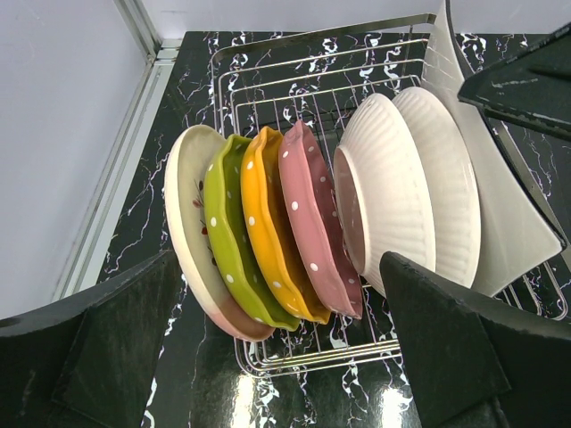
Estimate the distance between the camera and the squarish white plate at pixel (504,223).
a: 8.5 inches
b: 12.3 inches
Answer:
a
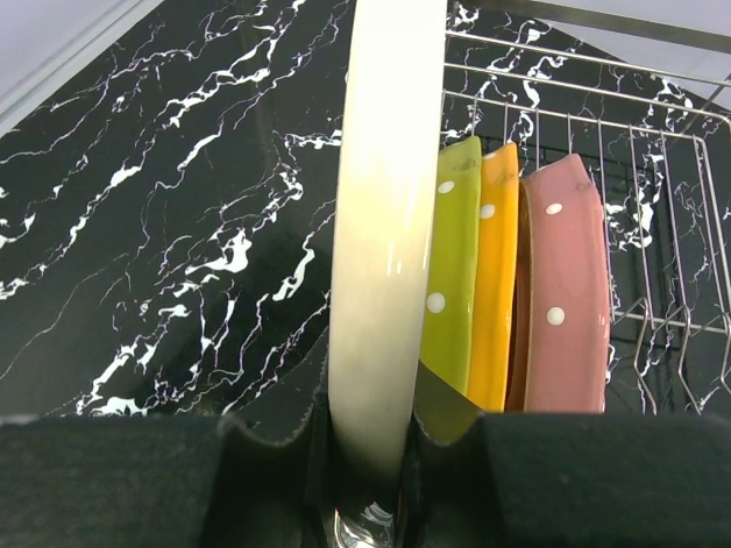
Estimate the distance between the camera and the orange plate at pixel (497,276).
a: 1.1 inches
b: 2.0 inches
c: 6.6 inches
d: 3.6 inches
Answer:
c
